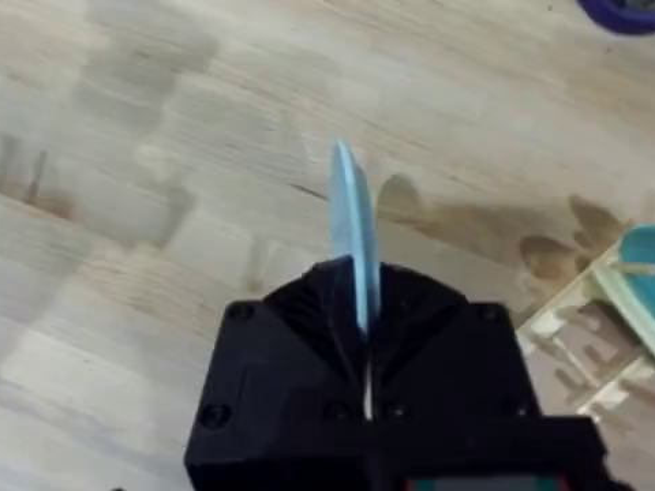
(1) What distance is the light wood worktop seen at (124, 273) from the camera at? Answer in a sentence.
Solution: The range from the camera to the light wood worktop seen at (124, 273) is 41.0 cm.
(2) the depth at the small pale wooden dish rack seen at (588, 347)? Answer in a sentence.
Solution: Seen from the camera, the small pale wooden dish rack seen at (588, 347) lies at a depth of 35.9 cm.
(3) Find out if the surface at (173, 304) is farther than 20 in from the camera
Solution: no
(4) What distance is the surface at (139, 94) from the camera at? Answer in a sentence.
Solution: The distance from the camera to the surface at (139, 94) is 41.0 cm.
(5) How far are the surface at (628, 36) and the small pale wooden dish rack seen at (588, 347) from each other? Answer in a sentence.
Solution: distance from the surface at (628, 36) to the small pale wooden dish rack seen at (588, 347) is roughly 23.5 cm
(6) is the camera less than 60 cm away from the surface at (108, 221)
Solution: yes
